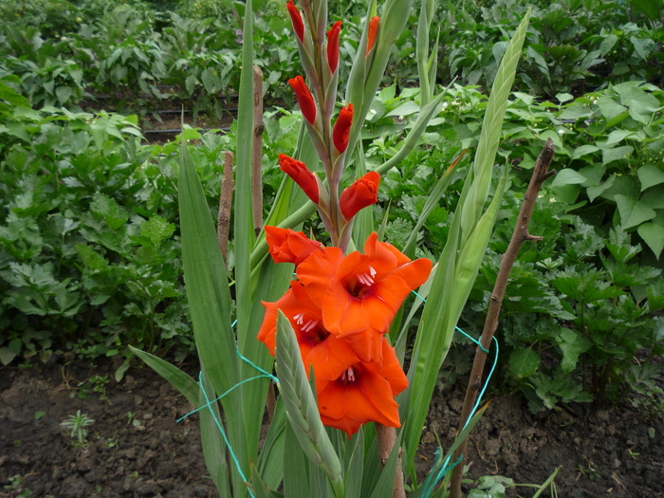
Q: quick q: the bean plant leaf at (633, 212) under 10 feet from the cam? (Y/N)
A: Y
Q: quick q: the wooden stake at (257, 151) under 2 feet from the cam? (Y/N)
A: N
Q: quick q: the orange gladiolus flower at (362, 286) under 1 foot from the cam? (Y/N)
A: N
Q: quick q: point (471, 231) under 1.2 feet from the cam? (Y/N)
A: N
